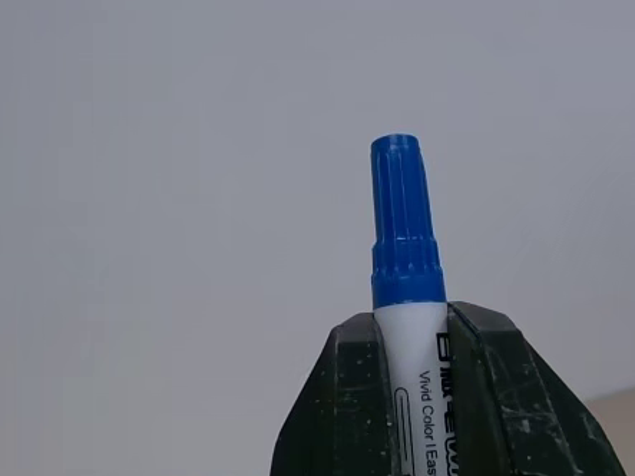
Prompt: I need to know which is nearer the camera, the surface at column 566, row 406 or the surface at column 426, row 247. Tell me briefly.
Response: The surface at column 566, row 406, it seems.

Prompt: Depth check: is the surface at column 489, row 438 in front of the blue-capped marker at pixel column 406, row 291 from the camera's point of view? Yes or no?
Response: Yes

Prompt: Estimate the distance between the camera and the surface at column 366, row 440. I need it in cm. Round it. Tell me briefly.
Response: Estimated at 6 centimeters.

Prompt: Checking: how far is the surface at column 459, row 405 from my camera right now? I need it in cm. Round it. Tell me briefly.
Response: Depth: 8 centimeters.

